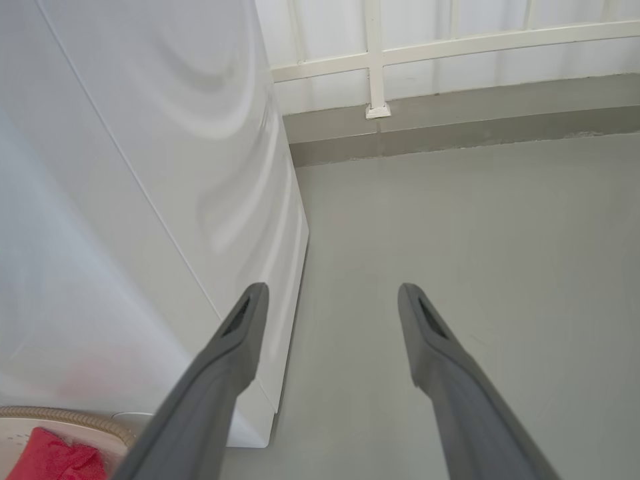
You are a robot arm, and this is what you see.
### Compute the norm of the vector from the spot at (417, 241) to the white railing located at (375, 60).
50.7 cm

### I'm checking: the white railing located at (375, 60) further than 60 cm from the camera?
yes

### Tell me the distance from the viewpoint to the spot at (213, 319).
28.2 cm

